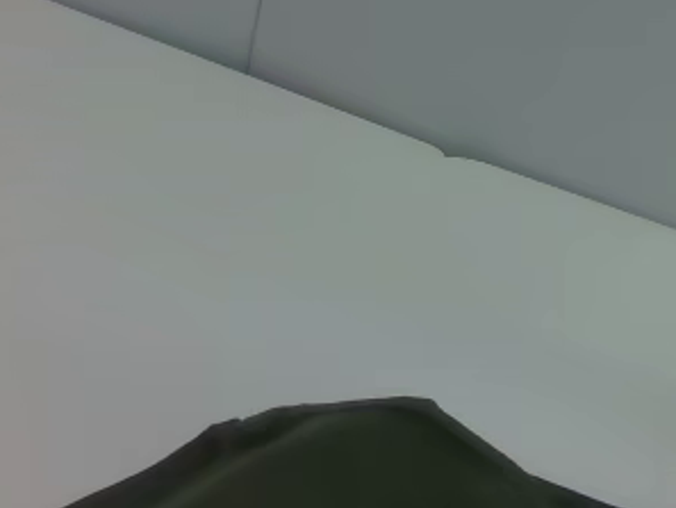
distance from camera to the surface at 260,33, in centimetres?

104.8 centimetres.

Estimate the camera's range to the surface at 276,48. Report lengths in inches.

41.1 inches.

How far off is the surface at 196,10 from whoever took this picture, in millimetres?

1076 millimetres.

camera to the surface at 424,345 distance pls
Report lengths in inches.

24.2 inches.

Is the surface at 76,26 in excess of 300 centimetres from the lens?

No.

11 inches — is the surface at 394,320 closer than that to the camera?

No.

